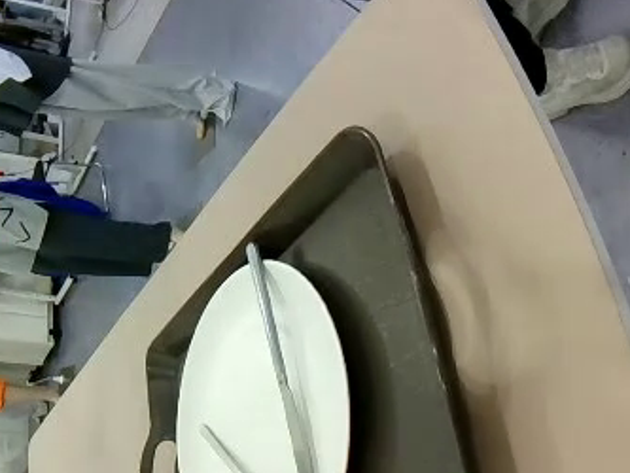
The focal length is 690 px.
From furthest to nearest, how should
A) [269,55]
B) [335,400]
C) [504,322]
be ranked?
[269,55] → [335,400] → [504,322]

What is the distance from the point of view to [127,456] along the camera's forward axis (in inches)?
30.58

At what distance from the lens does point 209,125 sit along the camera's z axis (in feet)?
9.15

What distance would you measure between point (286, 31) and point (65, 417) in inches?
67.39

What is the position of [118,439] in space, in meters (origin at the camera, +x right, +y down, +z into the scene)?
(-0.245, 0.252, 0.809)

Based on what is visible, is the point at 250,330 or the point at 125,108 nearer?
the point at 250,330

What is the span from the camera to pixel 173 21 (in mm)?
3365

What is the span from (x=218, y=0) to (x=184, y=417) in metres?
2.62

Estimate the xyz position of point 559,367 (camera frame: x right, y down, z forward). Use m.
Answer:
(0.124, 0.064, 0.329)

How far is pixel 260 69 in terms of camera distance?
97.77 inches

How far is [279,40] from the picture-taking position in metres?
2.40

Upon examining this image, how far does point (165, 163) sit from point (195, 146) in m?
0.34

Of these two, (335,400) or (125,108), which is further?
(125,108)

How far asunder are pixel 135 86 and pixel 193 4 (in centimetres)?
88.7

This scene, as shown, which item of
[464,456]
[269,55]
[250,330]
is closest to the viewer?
[464,456]

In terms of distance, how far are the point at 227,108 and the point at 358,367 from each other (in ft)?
7.49

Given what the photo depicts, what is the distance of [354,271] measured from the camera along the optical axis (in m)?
0.47

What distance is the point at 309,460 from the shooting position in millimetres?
457

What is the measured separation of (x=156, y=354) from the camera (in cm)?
68.3

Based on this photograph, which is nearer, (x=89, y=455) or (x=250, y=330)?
(x=250, y=330)

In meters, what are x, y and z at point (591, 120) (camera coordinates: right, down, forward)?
(0.552, -0.241, 1.294)

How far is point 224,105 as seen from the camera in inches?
103.44

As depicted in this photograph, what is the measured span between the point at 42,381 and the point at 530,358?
496.6 cm
